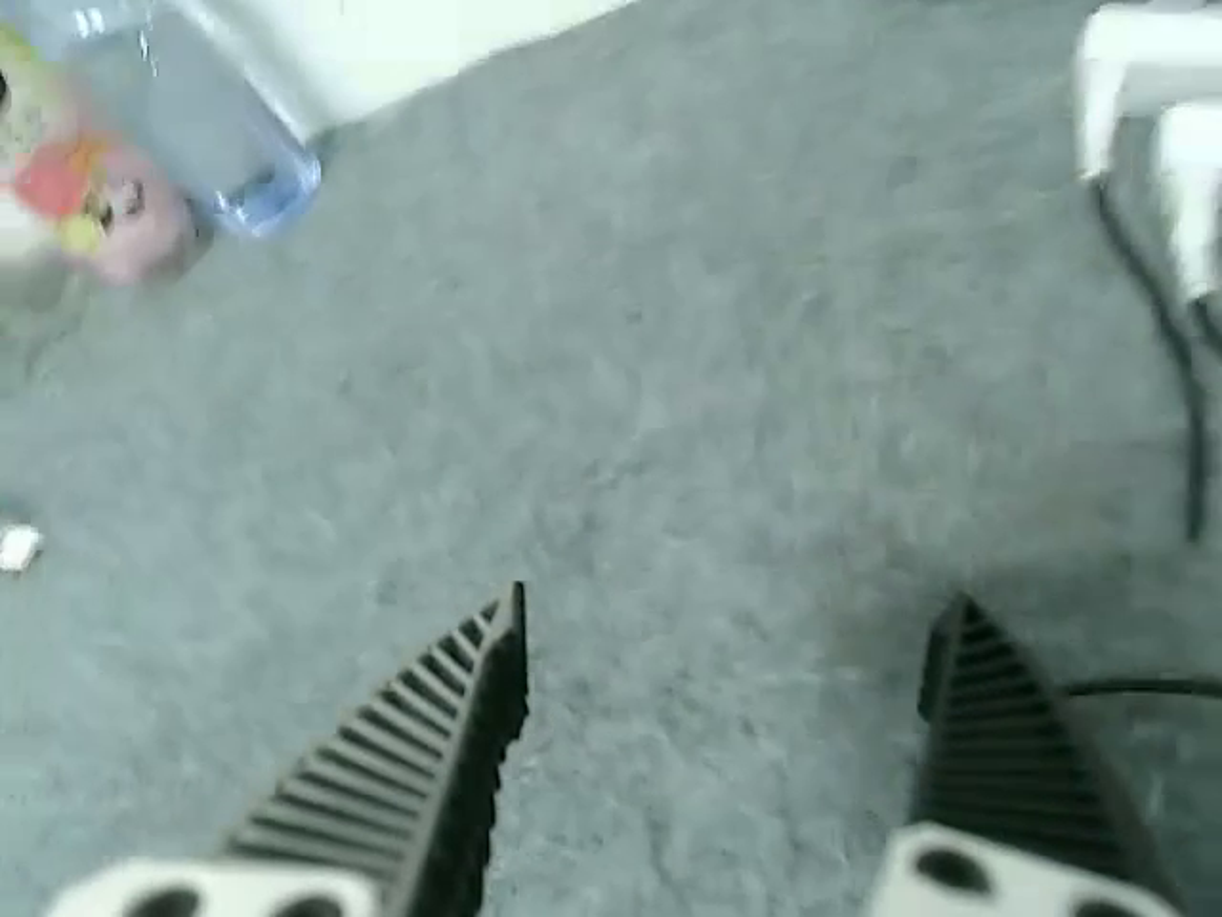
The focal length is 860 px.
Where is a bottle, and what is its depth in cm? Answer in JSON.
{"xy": [146, 58], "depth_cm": 41.9}
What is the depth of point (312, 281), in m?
0.449
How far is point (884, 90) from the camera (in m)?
0.369
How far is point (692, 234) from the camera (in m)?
0.368
